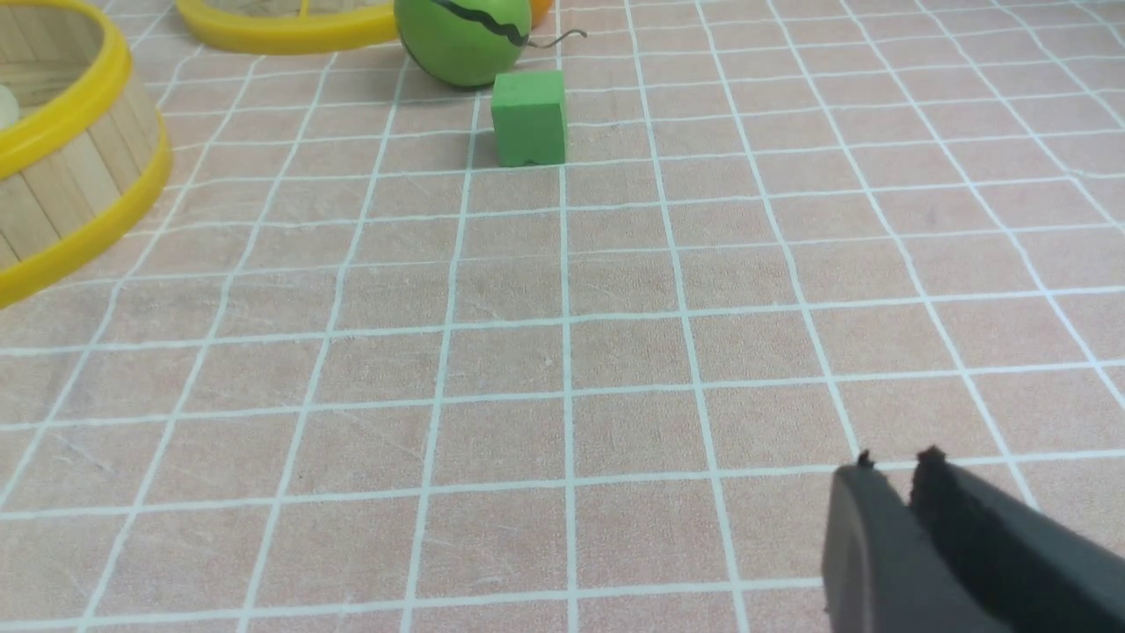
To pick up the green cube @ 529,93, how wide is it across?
Approximately 3.6 cm
